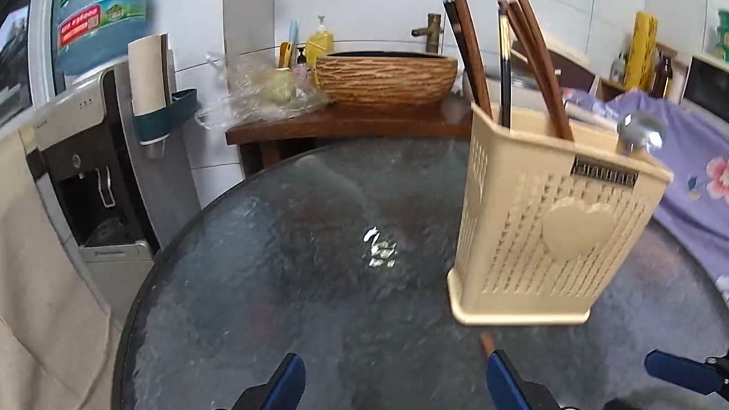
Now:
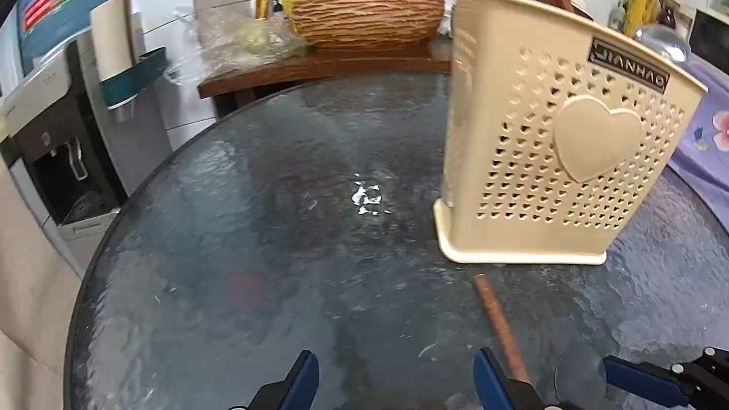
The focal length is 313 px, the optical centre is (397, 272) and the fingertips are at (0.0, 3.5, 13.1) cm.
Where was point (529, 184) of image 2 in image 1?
[523, 265]
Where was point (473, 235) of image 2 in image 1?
[478, 303]
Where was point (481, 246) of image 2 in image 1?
[485, 312]
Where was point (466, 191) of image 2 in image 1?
[474, 271]
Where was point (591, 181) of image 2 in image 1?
[572, 260]
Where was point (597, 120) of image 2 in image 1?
[576, 217]
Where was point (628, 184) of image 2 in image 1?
[603, 261]
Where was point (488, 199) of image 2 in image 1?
[490, 277]
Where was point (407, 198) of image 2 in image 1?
[421, 255]
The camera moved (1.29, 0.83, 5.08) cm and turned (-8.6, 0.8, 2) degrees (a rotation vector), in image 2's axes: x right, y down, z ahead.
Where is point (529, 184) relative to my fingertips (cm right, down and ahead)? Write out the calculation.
Match in image 1: (523, 265)
Lens distortion: too large to triangulate
Depth by eye ≈ 15.0 cm
Right of the camera ≈ 7.0 cm
Down from the camera ≈ -4.7 cm
Offset = (right, down, depth) − fingertips = (7.0, -4.7, 15.0) − (0.0, 3.5, 13.1) = (7.0, -8.2, 1.9) cm
If I closed now, would that point be between the fingertips? no
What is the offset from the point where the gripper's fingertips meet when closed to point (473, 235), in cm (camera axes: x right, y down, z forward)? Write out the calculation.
Match in image 1: (478, 303)
Lens distortion: too large to triangulate
Depth by eye ≈ 18.3 cm
Right of the camera ≈ 4.6 cm
Down from the camera ≈ -2.2 cm
Offset = (right, down, depth) − fingertips = (4.6, -2.2, 18.3) − (0.0, 3.5, 13.1) = (4.6, -5.7, 5.2) cm
If I closed now, would that point be between the fingertips? no
